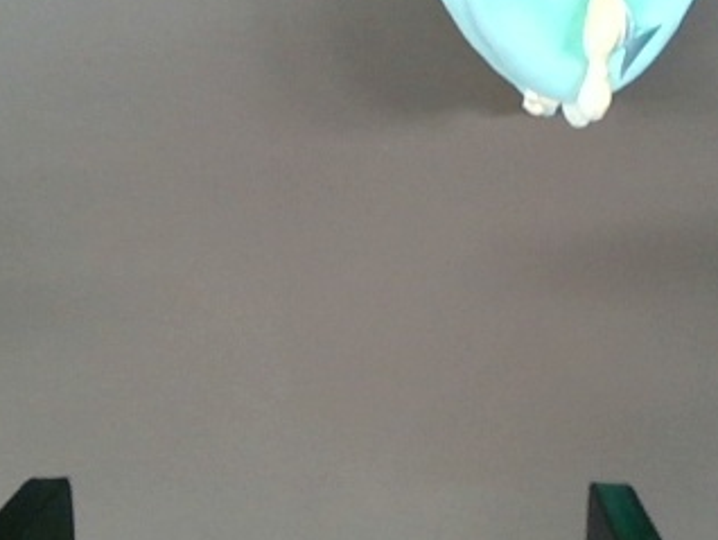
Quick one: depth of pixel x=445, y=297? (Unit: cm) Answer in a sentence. The distance between the lens and pixel x=445, y=297 is 55.6 cm.
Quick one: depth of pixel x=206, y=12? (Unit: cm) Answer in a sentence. The distance between the lens and pixel x=206, y=12 is 49.8 cm.
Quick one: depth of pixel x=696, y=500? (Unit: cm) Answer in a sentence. The distance between the lens and pixel x=696, y=500 is 60.0 cm.
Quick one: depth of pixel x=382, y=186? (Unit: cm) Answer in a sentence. The distance between the lens and pixel x=382, y=186 is 53.1 cm.
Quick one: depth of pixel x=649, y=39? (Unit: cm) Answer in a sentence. The distance between the lens and pixel x=649, y=39 is 32.0 cm.
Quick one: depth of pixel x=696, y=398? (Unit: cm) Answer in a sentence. The distance between the lens and pixel x=696, y=398 is 57.1 cm.
